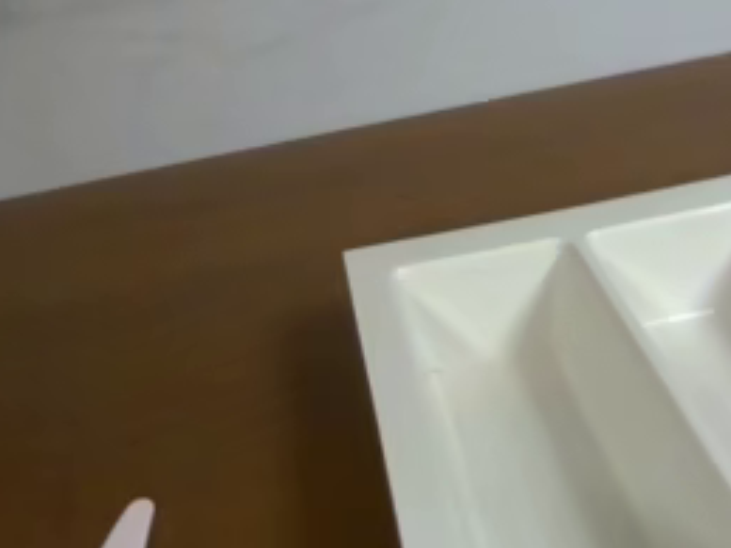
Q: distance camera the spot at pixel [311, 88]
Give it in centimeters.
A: 60.8 cm
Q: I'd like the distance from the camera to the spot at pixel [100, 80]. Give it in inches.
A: 23.1 in
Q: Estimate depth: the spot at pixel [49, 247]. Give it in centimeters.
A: 54.6 cm
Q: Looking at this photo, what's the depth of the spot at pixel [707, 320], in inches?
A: 15.5 in
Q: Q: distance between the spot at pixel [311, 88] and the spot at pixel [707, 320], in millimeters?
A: 313 mm
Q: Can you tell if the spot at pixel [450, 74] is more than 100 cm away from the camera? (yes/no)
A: No
